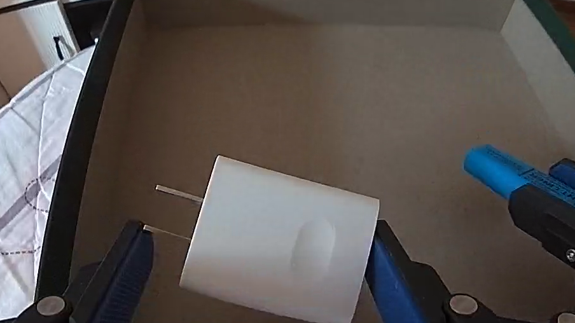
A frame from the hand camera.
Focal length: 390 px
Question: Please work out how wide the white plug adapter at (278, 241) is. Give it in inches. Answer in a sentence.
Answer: Measured across, the white plug adapter at (278, 241) comes to 1.9 in.

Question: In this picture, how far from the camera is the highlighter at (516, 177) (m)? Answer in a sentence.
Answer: The highlighter at (516, 177) sits 0.134 m from the camera.

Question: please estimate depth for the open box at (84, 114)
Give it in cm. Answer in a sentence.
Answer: The open box at (84, 114) sits 15.7 cm from the camera.

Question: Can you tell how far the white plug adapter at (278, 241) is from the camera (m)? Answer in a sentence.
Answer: Along the camera's viewing axis, the white plug adapter at (278, 241) is 0.101 m out.

